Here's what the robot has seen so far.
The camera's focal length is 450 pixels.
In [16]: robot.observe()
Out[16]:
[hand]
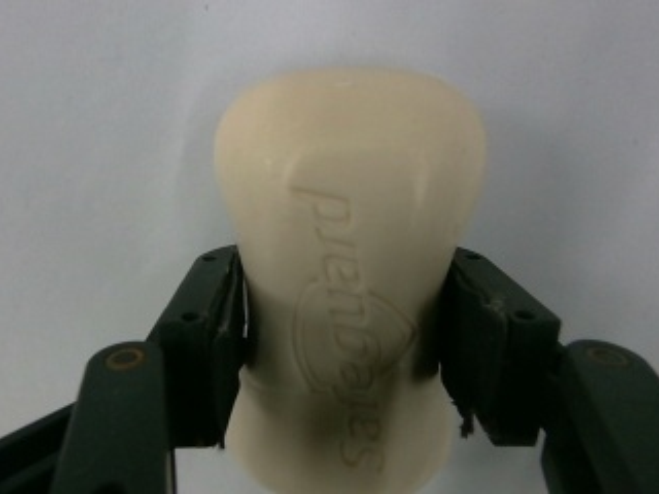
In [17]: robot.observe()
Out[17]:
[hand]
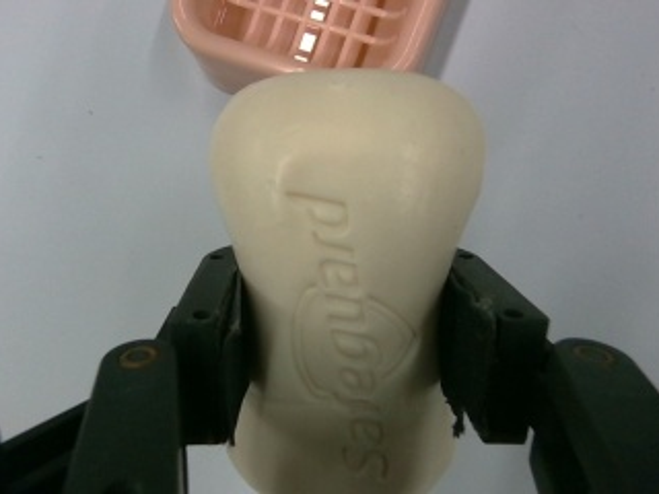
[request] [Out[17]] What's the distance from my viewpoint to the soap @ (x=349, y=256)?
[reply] 3.1 inches
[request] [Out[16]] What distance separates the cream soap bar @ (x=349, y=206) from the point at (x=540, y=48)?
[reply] 2.2 inches
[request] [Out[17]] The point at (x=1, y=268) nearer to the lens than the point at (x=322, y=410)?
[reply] no
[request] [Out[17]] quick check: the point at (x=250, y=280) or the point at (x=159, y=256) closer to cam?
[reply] the point at (x=250, y=280)
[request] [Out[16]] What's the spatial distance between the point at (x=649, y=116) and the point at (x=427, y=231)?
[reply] 2.4 inches
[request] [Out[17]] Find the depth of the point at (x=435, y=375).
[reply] 3.6 inches
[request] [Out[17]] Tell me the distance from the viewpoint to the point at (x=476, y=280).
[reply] 3.4 inches
